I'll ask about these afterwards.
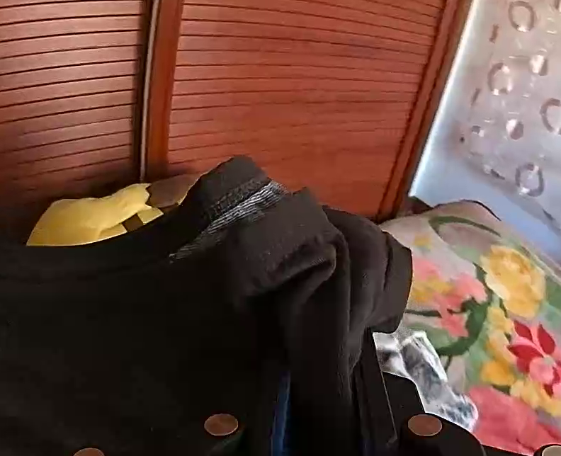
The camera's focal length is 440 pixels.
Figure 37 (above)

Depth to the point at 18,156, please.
Around 609 mm.

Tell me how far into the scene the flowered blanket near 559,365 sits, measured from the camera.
Around 738 mm.

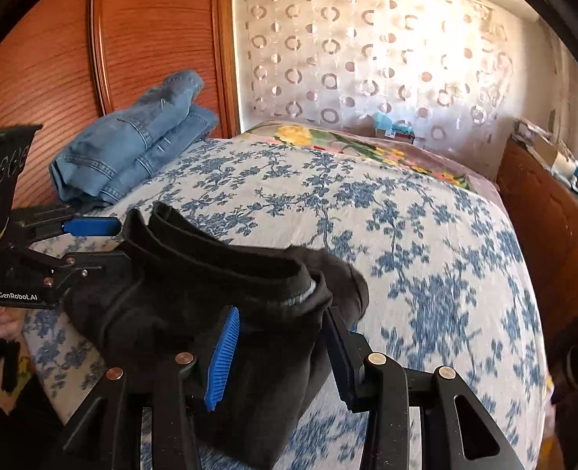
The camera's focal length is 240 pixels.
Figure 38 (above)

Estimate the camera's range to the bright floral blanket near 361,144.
Around 1156 mm.

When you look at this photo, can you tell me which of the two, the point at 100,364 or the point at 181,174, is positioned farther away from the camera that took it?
The point at 181,174.

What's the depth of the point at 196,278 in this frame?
Around 147 mm.

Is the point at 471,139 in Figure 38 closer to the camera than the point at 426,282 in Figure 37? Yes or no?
No.

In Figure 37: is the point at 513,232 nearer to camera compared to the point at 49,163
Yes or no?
No.

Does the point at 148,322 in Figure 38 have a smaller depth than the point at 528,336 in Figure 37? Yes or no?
Yes.

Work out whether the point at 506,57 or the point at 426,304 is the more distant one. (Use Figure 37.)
The point at 506,57.

